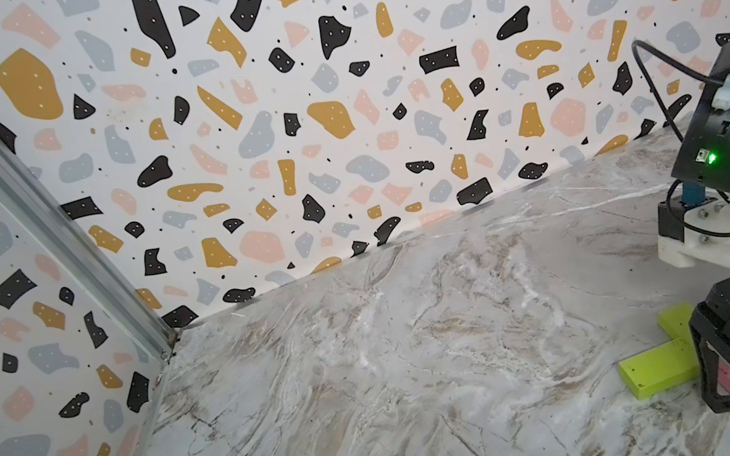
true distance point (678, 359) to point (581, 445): 10.4 cm
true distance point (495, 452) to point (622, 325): 16.7 cm
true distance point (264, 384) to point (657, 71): 67.1 cm
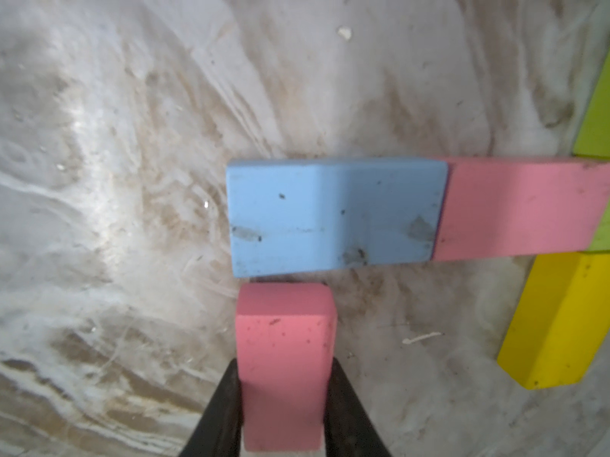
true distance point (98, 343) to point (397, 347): 11.5 cm
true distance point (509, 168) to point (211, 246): 9.2 cm
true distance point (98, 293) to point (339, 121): 9.0 cm
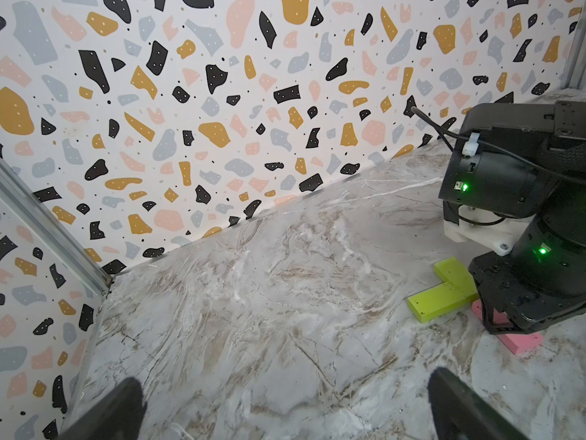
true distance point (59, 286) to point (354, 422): 54.2 cm
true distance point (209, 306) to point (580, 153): 44.0 cm
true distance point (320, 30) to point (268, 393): 53.7 cm
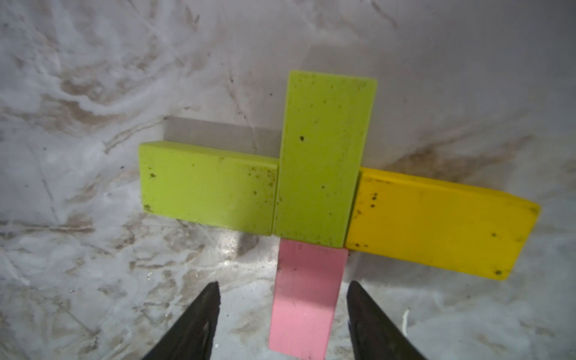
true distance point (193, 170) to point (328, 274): 6.9 cm
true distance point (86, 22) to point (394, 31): 12.9 cm
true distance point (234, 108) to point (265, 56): 2.3 cm
